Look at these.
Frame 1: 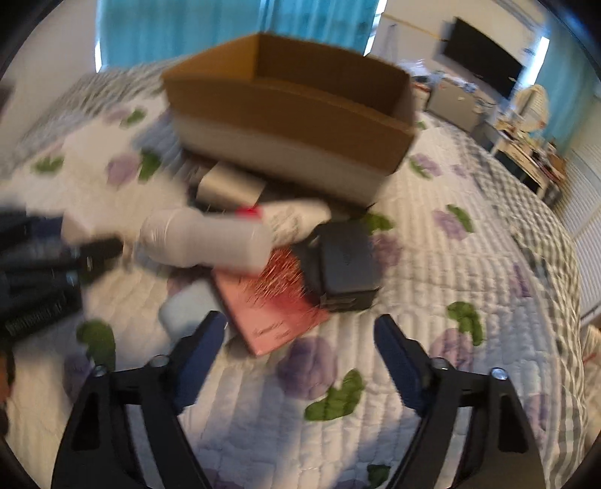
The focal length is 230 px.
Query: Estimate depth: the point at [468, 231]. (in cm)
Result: 19.9 cm
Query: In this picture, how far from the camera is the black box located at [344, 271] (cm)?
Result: 15.4 cm
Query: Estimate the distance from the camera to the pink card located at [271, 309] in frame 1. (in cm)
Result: 14.2 cm
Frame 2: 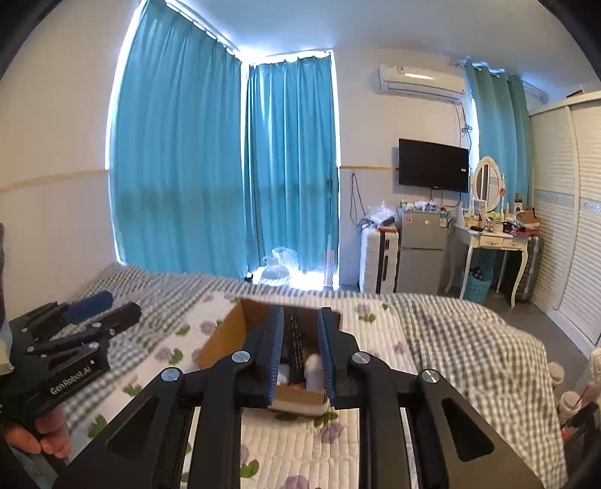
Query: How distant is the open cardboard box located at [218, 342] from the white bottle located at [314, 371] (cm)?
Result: 17.4 cm
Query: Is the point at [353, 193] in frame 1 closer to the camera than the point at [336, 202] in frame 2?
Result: yes
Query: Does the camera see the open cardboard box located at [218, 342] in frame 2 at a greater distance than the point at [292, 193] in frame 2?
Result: no
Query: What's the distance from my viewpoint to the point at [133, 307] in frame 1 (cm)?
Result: 12.9 cm
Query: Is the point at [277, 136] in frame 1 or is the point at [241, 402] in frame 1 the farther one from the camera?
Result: the point at [277, 136] in frame 1
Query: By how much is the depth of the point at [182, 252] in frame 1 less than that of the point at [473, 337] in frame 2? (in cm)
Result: 24.4 cm
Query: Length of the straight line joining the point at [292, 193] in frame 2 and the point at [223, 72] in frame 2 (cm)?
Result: 137.6 cm
